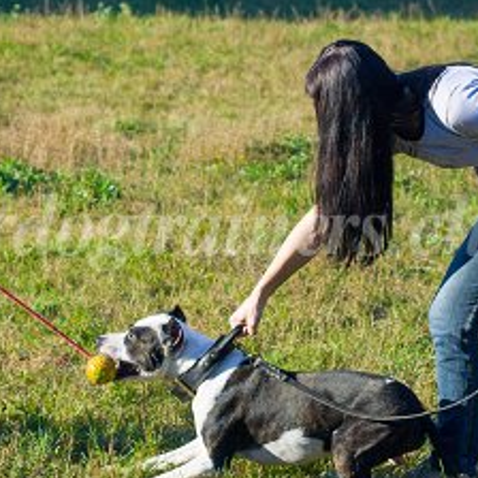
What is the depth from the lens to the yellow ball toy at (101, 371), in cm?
576.6
